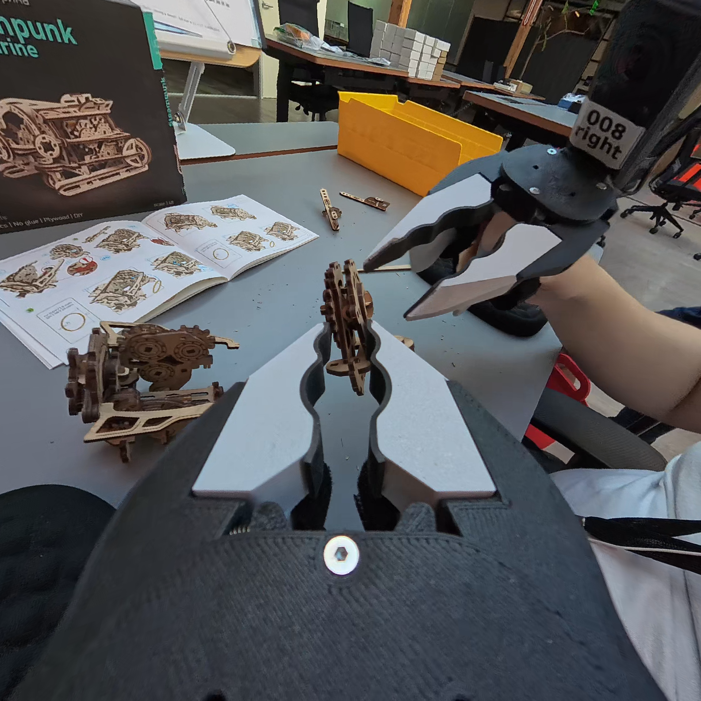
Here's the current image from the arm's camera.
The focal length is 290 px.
What's the distance from my viewpoint to the spot at pixel (547,502)?
6.1 cm
Now find how far the spot at pixel (68,285) is from the spot at pixel (596,304).
47.2 cm
If you stretched a string from the spot at pixel (310,204) straight to the spot at pixel (267,236), how long would it be?
13.3 cm
Is the spot at pixel (267,236) set back farther from the camera than the spot at pixel (220,525)?
yes
How much further from the lens than the spot at pixel (596,304) is the spot at pixel (310,204)?
17.8 cm
Estimate the distance from the camera to the spot at pixel (657,15).
12.5 cm
Please compute the straight-line distance between the spot at pixel (547,502) and the spot at pixel (220,525).
6.7 cm
From where this photo was taken, how far away is the spot at pixel (68,285)?
24.7 cm
